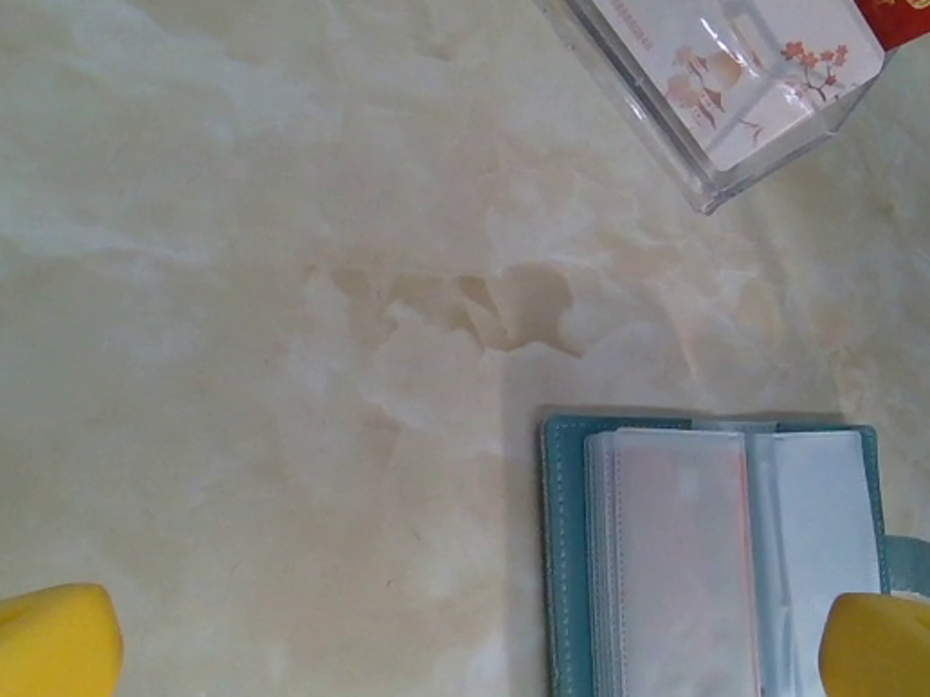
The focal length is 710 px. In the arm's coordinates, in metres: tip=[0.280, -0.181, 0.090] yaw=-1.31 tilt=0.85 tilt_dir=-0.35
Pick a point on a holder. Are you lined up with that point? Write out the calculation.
Holder: at (712, 65)
Going straight down, the gripper lands at: (275, 580)
Gap right in the image ≈ 0.124 m
Gap up in the image ≈ 0.159 m
Image right, in the arm's axes = (cos(yaw), sin(yaw)) = (cos(-1.31), sin(-1.31)) = (0.258, -0.966)
Image up, in the arm's axes = (-sin(yaw), cos(yaw)) = (0.966, 0.258)
Move = gap right × image right + gap up × image up = 0.124 × (0.258, -0.966) + 0.159 × (0.966, 0.258) = (0.186, -0.079) m
New position = tip + move = (0.280, -0.181) + (0.186, -0.079) = (0.466, -0.260) m
Length of the move = √(0.186² + (-0.079)²) = 0.202 m
Lined up (within 0.02 m)? 0.202 ≥ 0.02, so no
